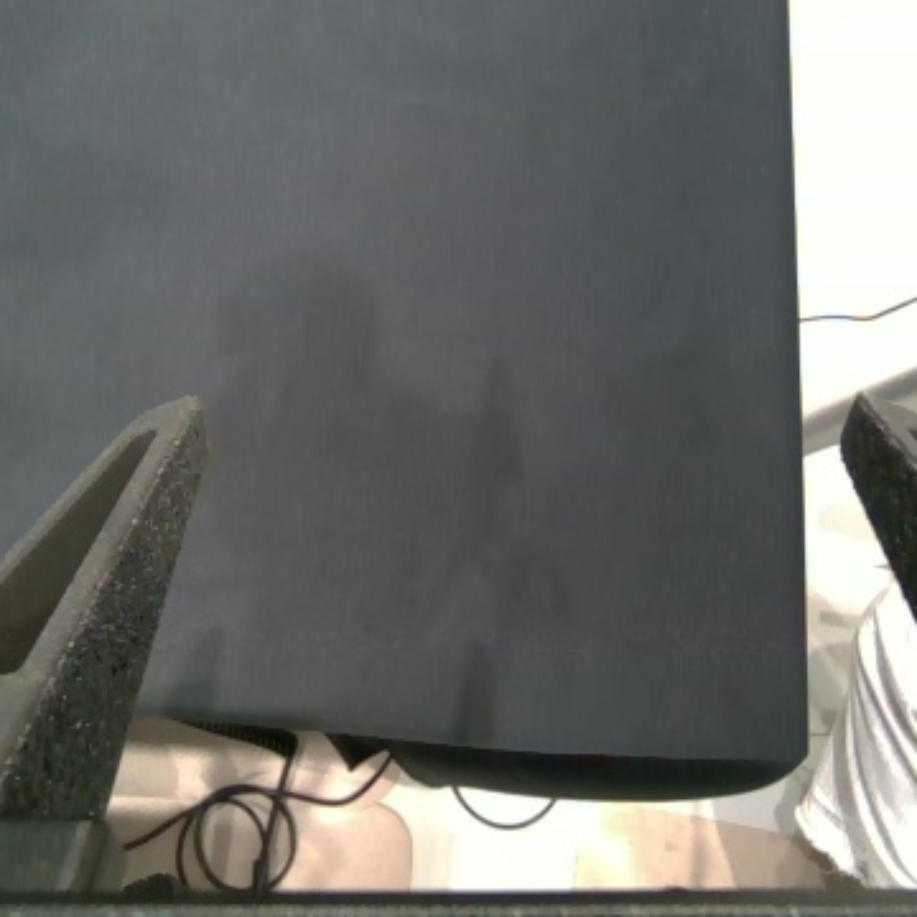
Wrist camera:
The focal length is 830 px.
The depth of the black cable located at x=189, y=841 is 97 cm.
